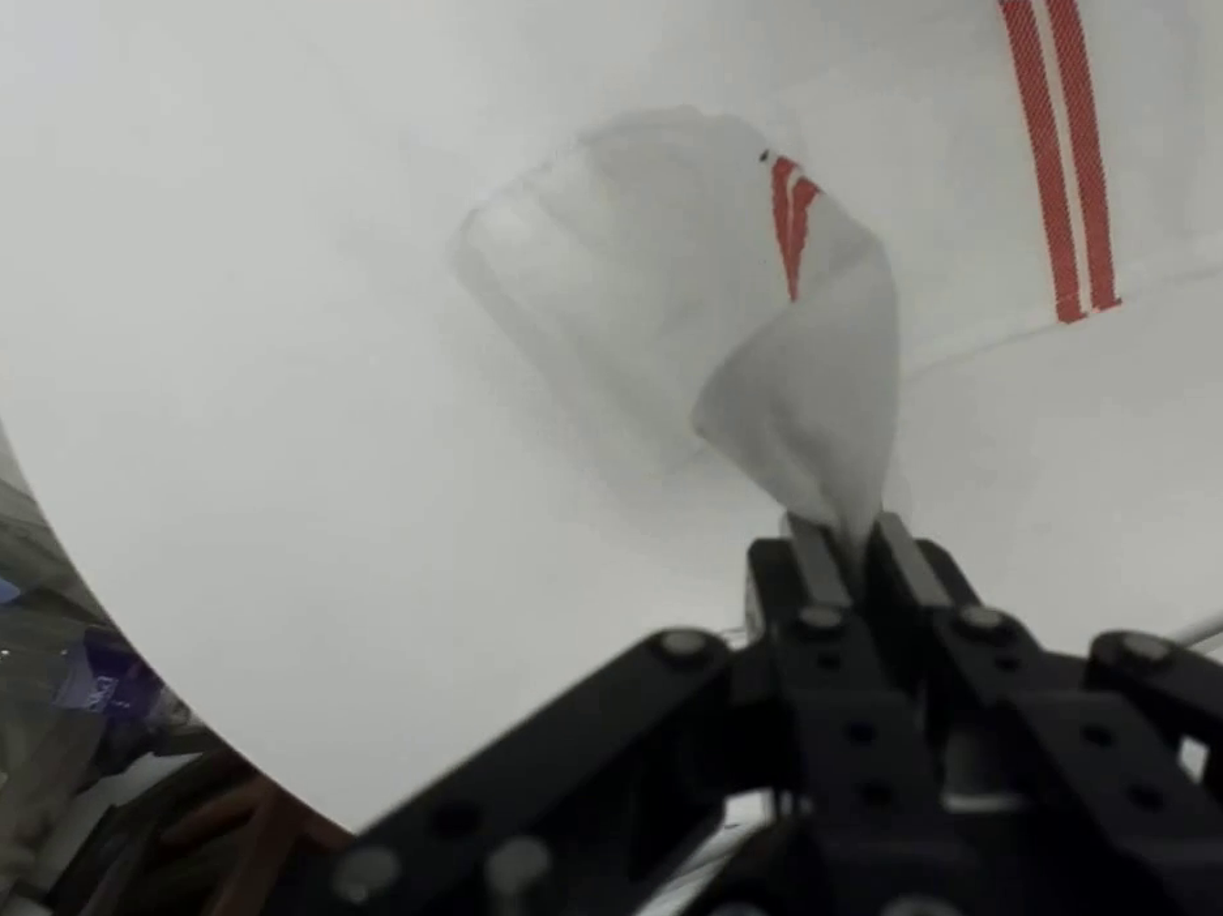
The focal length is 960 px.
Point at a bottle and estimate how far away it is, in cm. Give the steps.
Pixel: (38, 656)
Opposite edges: (13, 696), (32, 612)
Size in pixels = √((32 − 13)² + (696 − 612)²) = 86 px
Real size ≈ 6.5 cm
Distance = focal length × real size / size in pixels = 960 × 6.5 / 86 = 72.6 cm
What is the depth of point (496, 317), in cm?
43.5
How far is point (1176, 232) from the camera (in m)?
0.39
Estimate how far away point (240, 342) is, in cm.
45.3
